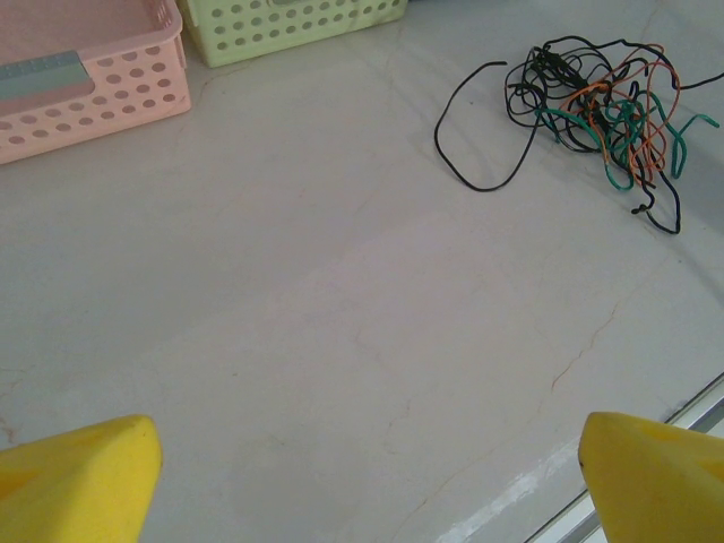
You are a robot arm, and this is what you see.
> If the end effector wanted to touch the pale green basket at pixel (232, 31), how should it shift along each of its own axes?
10.4 cm left / 9.1 cm up / 31.4 cm forward
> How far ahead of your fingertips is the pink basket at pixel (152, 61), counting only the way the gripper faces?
24.8 cm
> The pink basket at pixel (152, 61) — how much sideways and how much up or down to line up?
14.1 cm left / 7.0 cm up
